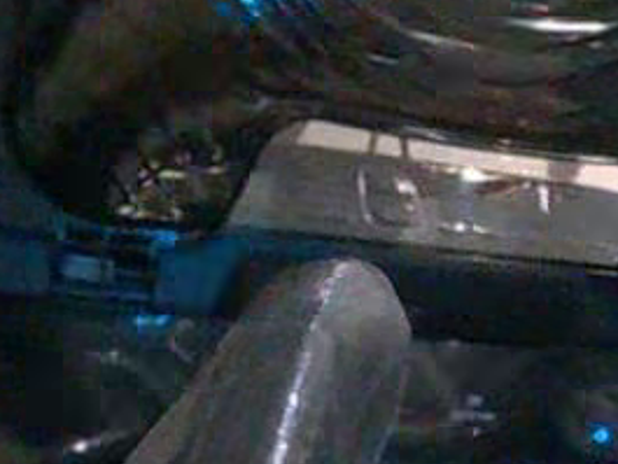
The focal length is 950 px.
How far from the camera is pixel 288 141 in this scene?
548 mm

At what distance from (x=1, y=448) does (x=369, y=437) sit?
1.555 feet

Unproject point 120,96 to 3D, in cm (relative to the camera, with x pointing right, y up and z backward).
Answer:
(-10.0, 7.4, -53.8)

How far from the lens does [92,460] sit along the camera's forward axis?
0.571 m

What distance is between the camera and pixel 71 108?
1.777ft

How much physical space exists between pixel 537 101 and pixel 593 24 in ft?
0.186

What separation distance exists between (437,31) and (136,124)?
0.571ft

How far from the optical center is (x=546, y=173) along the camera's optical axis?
2.118ft

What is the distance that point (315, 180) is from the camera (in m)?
0.639

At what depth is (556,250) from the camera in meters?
0.623

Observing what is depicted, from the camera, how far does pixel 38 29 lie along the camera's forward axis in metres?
0.537

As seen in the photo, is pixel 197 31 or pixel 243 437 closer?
pixel 243 437

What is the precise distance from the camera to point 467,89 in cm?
53.4

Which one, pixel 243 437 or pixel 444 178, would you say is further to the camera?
pixel 444 178

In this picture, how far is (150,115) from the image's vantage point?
541mm

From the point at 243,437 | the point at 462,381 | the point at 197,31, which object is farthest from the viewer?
the point at 462,381

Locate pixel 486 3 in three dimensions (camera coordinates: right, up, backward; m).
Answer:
(0.101, 0.130, -0.526)

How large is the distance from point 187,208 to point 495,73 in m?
0.194

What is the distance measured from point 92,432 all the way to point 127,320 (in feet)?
0.215

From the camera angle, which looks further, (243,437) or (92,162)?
(92,162)

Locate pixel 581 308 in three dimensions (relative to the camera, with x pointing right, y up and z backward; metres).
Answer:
(0.184, -0.053, -0.619)

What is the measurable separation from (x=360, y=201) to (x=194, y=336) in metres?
0.138

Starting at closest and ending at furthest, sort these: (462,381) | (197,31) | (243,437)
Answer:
(243,437) → (197,31) → (462,381)
